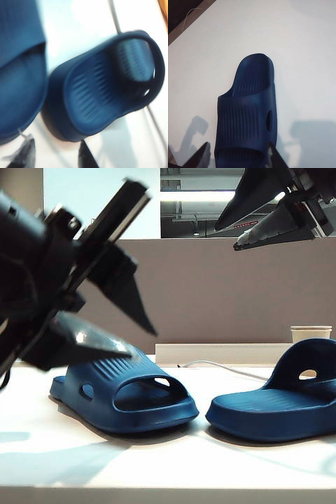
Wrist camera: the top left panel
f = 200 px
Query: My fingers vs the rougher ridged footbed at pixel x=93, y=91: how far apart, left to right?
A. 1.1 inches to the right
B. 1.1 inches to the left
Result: A. 1.1 inches to the right
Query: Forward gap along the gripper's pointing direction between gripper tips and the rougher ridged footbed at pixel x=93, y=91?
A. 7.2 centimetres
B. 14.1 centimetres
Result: B. 14.1 centimetres
